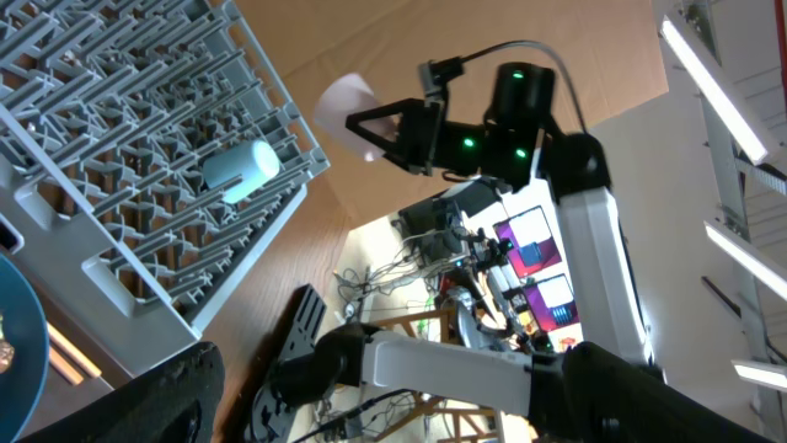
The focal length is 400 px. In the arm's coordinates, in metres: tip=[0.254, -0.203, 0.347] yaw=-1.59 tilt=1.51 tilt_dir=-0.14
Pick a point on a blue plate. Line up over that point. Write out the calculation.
Blue plate: at (22, 379)
Going straight down, the gripper lands: left of the picture
Error right in the picture ≈ 0.022 m
Error up in the picture ≈ 0.109 m
Picture right, in the arm's axes = (cos(yaw), sin(yaw)) = (cos(-1.59), sin(-1.59)) = (-0.019, -1.000)
Picture up, in the arm's axes = (-sin(yaw), cos(yaw)) = (1.000, -0.019)
Move = error right × picture right + error up × picture up = 0.022 × (-0.019, -1.000) + 0.109 × (1.000, -0.019) = (0.109, -0.024) m
Target = tip + move = (0.254, -0.203) + (0.109, -0.024) = (0.363, -0.227) m
Length of the move = √(0.109² + (-0.024)²) = 0.112 m
Lined up already (within 0.02 m)? 0.112 ≥ 0.02, so no
